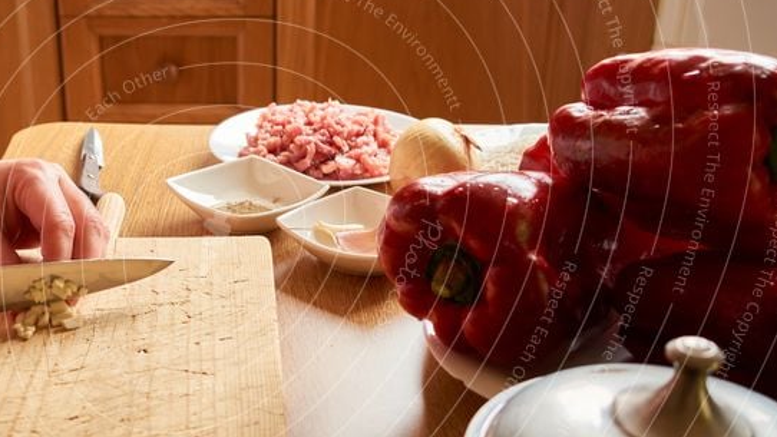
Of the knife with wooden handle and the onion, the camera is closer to the knife with wooden handle.
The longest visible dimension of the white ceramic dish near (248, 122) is 189 mm.
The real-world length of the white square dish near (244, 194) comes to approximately 129 mm.
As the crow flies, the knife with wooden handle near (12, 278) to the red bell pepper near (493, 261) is 313 mm.
